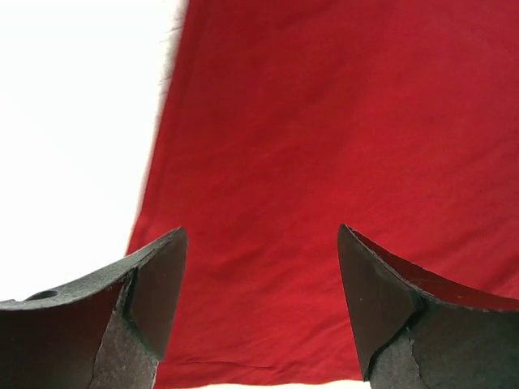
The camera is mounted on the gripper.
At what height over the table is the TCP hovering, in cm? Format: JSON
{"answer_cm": 10}
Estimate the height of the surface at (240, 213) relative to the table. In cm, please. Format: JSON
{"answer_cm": 0}
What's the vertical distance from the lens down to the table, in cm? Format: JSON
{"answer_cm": 23}
